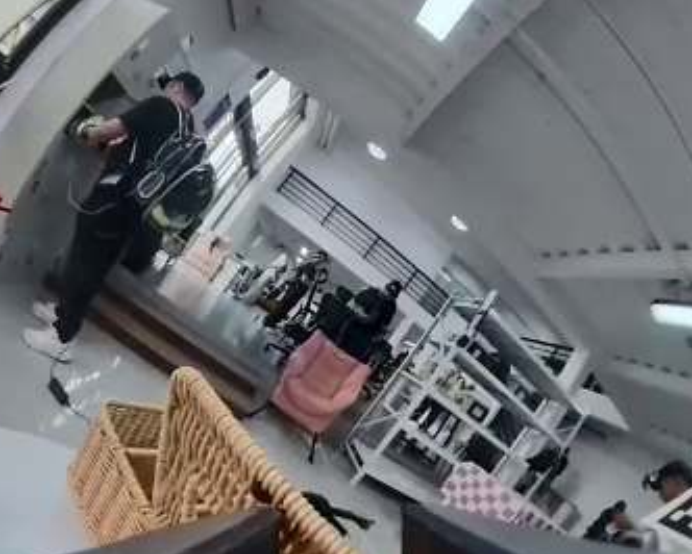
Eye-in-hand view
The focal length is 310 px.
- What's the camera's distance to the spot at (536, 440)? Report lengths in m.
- Looks like 2.95 meters.
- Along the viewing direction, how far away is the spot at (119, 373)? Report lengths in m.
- 1.50 meters, roughly.
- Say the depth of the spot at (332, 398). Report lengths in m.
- The spot at (332, 398) sits about 2.43 meters away.
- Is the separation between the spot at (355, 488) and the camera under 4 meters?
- yes
